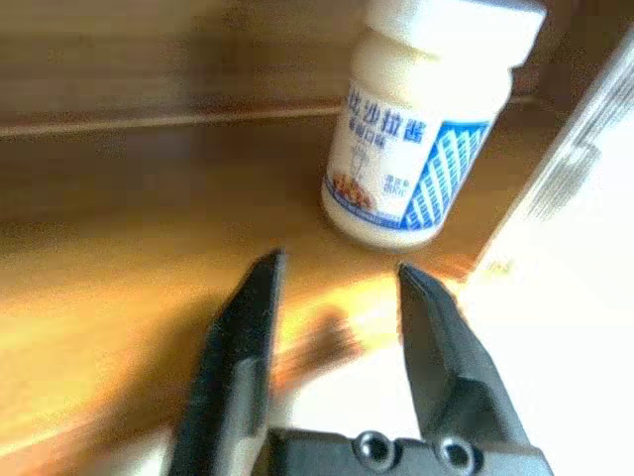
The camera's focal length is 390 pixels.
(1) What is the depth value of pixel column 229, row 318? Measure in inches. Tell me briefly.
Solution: The distance from the camera to pixel column 229, row 318 is 3.3 in.
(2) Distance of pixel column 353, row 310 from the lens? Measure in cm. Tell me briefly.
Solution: The range from the camera to pixel column 353, row 310 is 14.0 cm.
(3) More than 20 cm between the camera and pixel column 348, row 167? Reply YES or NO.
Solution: NO
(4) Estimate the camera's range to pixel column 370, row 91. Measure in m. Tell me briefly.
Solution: Pixel column 370, row 91 lies at roughly 0.131 m from the camera.
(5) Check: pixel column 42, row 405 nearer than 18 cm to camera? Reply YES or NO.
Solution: YES
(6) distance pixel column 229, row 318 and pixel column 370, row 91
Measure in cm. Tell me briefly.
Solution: As the crow flies, pixel column 229, row 318 to pixel column 370, row 91 is 9.0 cm.
